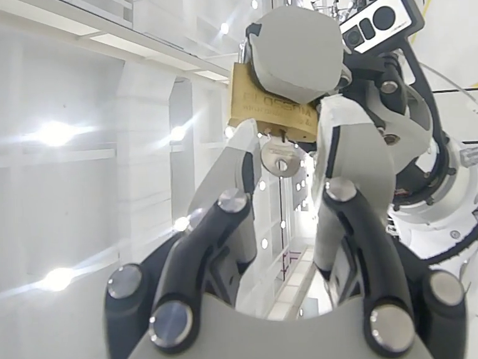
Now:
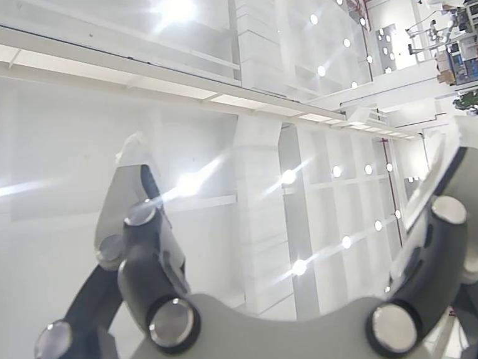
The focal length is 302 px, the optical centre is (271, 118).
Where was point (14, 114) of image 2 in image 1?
out of view
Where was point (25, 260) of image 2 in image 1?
out of view
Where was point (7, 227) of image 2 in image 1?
out of view
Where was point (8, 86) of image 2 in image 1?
out of view
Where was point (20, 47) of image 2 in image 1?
out of view
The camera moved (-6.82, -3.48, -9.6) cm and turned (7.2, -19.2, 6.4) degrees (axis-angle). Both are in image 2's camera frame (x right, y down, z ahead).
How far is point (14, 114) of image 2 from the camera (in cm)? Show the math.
In image 1: out of view, so can't triangulate
Estimated depth ≈ 282.2 cm
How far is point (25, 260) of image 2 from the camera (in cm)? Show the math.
In image 1: out of view, so can't triangulate
Estimated depth ≈ 265.9 cm
